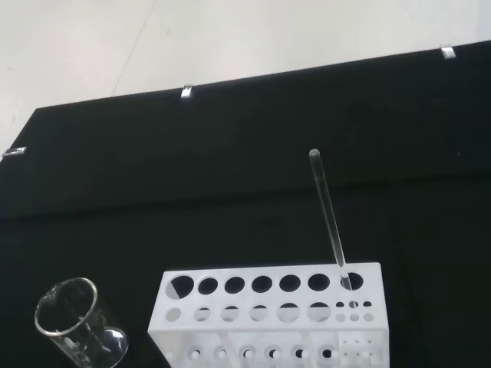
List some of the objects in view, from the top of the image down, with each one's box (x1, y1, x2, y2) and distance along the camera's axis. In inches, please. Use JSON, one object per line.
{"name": "silver metal clip", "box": [440, 45, 456, 59], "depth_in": 33.9}
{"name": "silver metal clip", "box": [181, 84, 193, 98], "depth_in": 37.3}
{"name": "silver metal clip", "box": [2, 147, 27, 157], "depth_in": 36.1}
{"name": "glass stirring rod", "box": [309, 149, 353, 291], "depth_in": 14.2}
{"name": "glass beaker", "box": [35, 278, 128, 368], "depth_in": 20.7}

